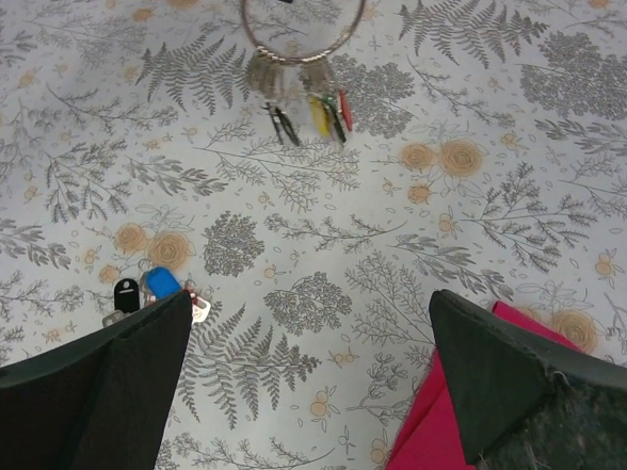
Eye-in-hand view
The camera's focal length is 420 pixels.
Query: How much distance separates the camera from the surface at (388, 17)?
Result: Approx. 46.0cm
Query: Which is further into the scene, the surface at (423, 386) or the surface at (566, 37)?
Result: The surface at (566, 37)
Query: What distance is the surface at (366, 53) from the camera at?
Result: Approx. 44.6cm
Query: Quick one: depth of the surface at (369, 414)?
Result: Approx. 33.0cm
